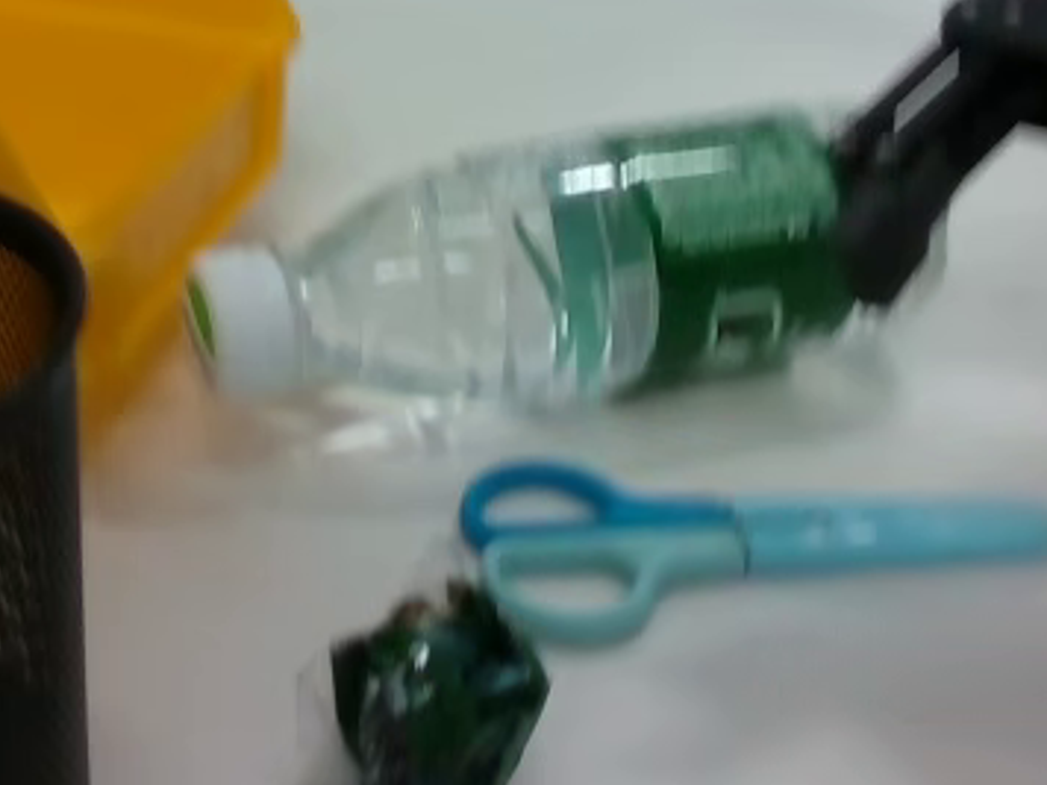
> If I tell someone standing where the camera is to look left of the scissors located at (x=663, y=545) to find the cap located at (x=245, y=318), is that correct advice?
Yes.
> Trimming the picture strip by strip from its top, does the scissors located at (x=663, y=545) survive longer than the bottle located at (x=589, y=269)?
Yes.
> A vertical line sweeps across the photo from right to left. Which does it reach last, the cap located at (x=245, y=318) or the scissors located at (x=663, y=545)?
The cap.
